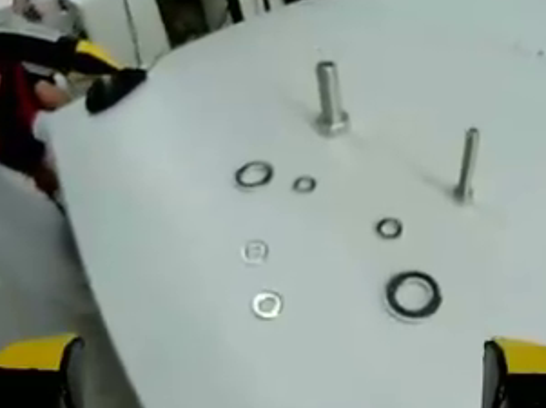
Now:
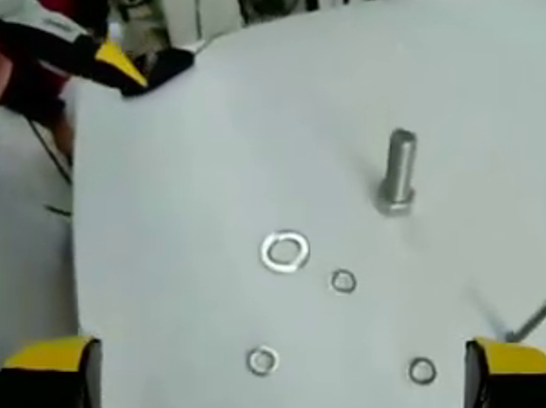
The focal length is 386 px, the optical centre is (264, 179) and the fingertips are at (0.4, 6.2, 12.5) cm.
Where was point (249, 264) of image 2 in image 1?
[225, 189]
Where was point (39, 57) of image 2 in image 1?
[25, 60]
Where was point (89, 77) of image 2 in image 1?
[70, 69]
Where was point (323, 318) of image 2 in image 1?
[295, 213]
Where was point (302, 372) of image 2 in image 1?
[288, 254]
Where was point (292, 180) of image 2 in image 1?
[247, 129]
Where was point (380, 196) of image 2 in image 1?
[321, 124]
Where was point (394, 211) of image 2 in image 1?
[335, 131]
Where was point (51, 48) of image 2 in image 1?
[36, 50]
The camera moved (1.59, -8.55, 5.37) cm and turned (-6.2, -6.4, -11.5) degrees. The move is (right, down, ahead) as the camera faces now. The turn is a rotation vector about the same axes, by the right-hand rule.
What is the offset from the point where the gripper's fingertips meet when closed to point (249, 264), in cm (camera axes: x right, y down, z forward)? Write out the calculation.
Match in image 1: (225, 189)
Lens distortion: small
Without the rotation = (225, 189) rotated by (6.2, 6.4, 11.5) degrees = (271, 144)
Shift in y = 144 − 264 = -120 px
Pixels from centre = 144 − 179 = -35 px
Depth = (focal length × move down − pixels from centre × move ahead) / shift = (386 × (-8.55) − (-35) × 5.37) / (-120) = (-3300.3 − (-187.95)) / (-120) = -3112.35 / (-120) = 25.9 cm
Right of the camera = (x − centre x) × depth / focal length = (249 − 264) × 25.9 / 386 = -1.0 cm
Down from the camera = (y − centre y) × depth / focal length = (264 − 179) × 25.9 / 386 = 5.7 cm
Offset = (right, down, depth) − fingertips = (-1.0, 5.7, 25.9) − (0.4, 6.2, 12.5) = (-1.4, -0.5, 13.4) cm
Between the fingers? no
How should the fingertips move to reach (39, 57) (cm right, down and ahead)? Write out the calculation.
Match in image 1: (25, 60)
Lens distortion: too large to triangulate
Depth by eye ≈ 25.2 cm
Right of the camera ≈ -17.5 cm
Down from the camera ≈ -9.5 cm
Offset = (right, down, depth) − fingertips = (-17.5, -9.5, 25.2) − (0.4, 6.2, 12.5) = (-17.9, -15.7, 12.7) cm
Between the fingers? no
